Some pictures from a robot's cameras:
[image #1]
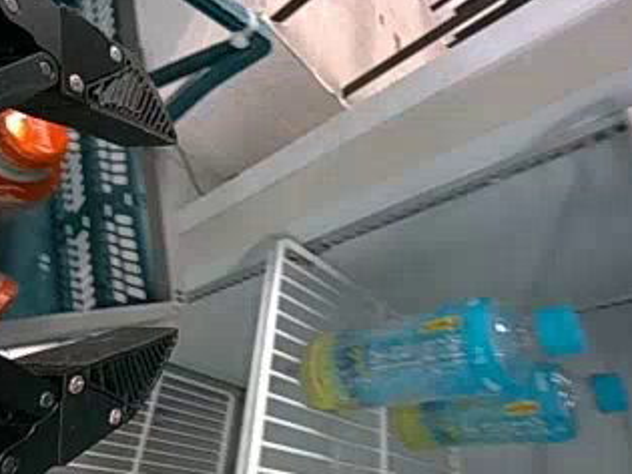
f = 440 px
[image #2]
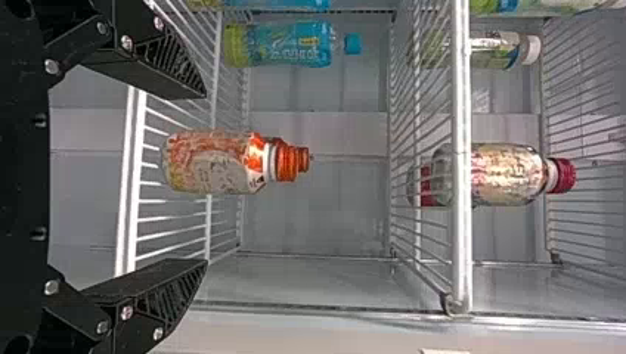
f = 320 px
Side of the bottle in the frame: left.
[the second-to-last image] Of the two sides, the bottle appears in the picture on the right.
